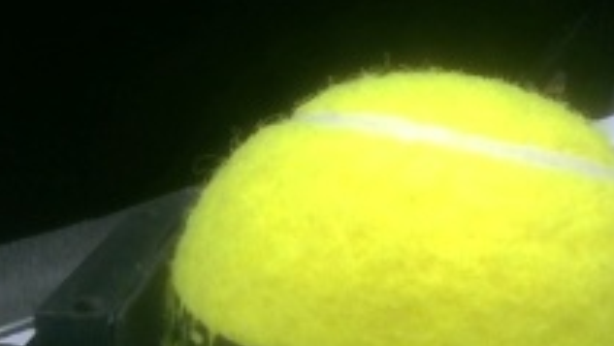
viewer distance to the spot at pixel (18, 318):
46 inches.
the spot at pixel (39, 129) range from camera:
38 inches.
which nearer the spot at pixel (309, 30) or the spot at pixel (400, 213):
The spot at pixel (400, 213).
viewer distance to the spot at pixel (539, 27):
48 inches.
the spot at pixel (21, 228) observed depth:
41 inches.
